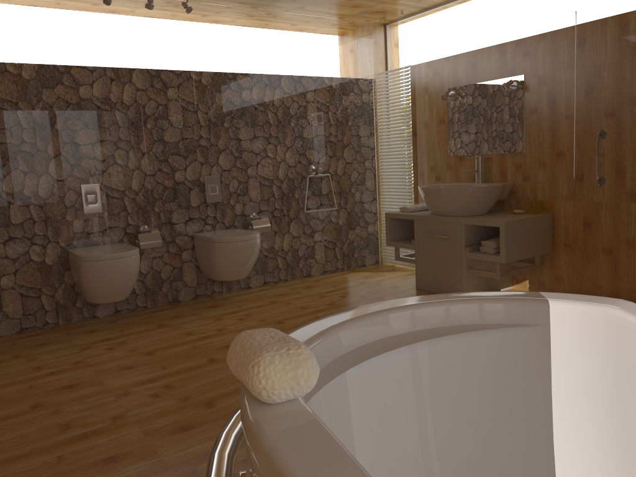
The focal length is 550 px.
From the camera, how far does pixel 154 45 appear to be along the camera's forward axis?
3.88 m

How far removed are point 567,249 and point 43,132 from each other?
350 centimetres

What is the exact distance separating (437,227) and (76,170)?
250 centimetres

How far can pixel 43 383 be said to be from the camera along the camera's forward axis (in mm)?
2703

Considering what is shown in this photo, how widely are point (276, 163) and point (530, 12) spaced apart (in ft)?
7.08

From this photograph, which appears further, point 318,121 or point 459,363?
point 318,121

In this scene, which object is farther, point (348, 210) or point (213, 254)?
point (348, 210)

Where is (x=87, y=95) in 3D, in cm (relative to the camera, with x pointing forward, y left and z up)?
(367, 153, 95)

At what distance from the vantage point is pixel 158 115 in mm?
3944

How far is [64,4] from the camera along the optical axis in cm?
355

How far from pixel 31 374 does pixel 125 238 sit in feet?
4.16

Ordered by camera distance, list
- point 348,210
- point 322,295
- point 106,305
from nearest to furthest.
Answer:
point 106,305
point 322,295
point 348,210

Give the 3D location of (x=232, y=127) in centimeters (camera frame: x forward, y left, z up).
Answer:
(427, 66, 86)

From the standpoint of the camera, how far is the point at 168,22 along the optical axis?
3.92 meters

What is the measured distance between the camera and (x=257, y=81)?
4.35 m

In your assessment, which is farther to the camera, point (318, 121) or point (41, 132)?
point (318, 121)

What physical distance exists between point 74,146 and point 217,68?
3.92 feet

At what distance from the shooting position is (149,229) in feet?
12.8

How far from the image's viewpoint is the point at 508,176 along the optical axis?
12.9 feet

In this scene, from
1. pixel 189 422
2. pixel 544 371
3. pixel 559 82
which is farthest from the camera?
pixel 559 82

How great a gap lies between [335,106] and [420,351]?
3.86 m

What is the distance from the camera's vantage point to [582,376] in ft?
3.73

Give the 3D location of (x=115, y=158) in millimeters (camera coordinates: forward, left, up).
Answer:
(3804, 1396, 551)
